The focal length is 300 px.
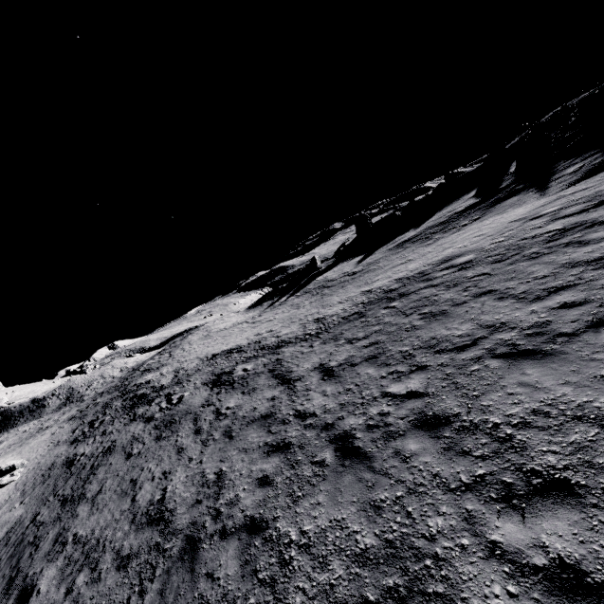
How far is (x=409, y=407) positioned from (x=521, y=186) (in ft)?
75.8

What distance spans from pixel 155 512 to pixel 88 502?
5184mm

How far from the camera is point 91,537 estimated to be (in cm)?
942

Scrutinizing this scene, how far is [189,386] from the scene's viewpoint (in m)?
19.0

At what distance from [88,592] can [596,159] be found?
89.0 ft

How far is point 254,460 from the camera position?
27.4ft

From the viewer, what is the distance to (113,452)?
14858 millimetres

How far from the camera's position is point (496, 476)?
174 inches

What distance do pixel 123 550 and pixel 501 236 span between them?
18.6 metres

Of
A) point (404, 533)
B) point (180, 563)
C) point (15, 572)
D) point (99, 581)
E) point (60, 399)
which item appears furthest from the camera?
point (60, 399)

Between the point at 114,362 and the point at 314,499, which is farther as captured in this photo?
the point at 114,362

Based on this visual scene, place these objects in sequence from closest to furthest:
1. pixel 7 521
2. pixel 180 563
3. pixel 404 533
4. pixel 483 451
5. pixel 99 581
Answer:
pixel 404 533
pixel 483 451
pixel 180 563
pixel 99 581
pixel 7 521

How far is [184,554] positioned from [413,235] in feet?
104

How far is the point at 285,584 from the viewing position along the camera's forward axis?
4727mm

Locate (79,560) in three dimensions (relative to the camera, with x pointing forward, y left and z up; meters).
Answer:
(8.65, 6.37, -7.41)

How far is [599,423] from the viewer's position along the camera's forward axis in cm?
428

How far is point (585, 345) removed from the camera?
5651 mm

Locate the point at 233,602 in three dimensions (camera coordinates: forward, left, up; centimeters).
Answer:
(496, 112, -493)

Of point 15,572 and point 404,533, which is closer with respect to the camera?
point 404,533

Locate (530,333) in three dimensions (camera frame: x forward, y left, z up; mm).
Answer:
(6803, -5119, -707)

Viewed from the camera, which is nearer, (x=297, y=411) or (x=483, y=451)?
(x=483, y=451)

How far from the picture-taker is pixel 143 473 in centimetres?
1140

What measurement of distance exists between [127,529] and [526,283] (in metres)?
13.7
